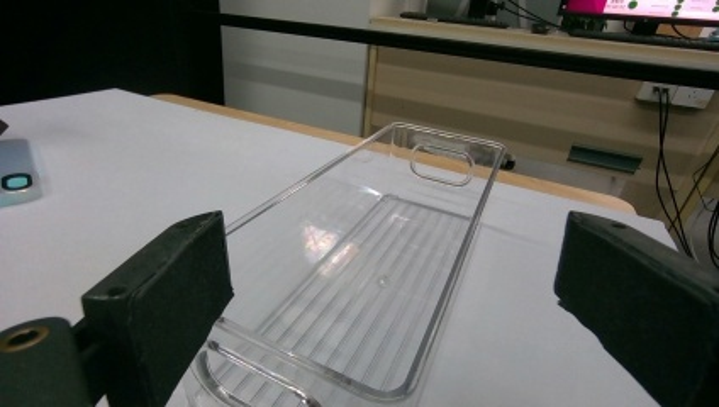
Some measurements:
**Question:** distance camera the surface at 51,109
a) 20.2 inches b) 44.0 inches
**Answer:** a) 20.2 inches

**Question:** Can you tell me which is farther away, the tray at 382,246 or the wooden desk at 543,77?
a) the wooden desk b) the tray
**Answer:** a) the wooden desk

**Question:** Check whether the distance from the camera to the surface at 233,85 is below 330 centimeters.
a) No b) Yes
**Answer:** b) Yes

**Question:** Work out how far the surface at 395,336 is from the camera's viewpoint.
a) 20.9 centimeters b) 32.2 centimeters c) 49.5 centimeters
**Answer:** a) 20.9 centimeters

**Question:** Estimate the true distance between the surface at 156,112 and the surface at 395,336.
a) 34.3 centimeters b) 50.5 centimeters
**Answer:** b) 50.5 centimeters

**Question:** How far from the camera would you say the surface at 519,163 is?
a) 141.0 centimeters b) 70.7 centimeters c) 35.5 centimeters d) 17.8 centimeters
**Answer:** a) 141.0 centimeters

